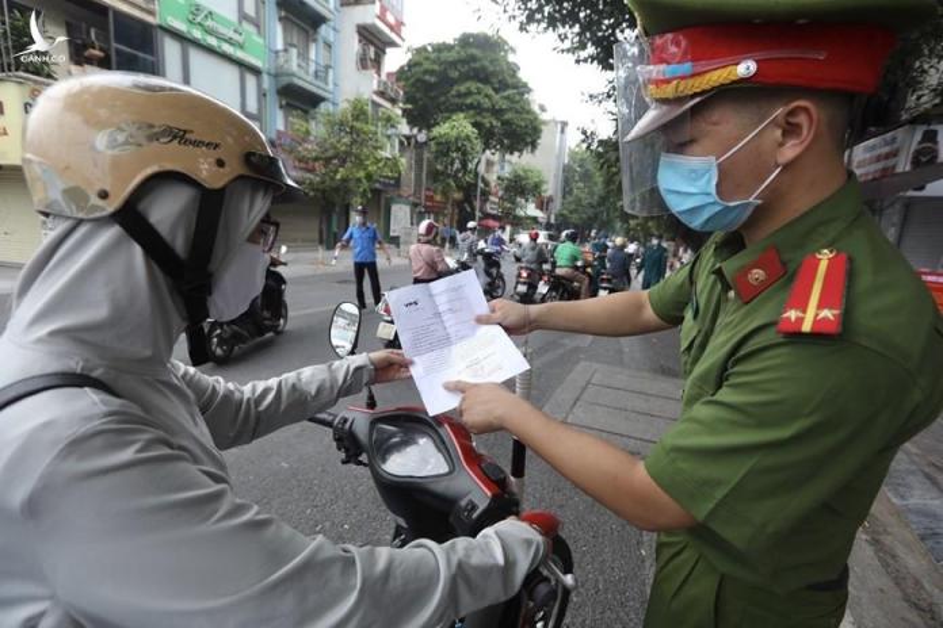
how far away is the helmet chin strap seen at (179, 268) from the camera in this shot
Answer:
66.6 cm
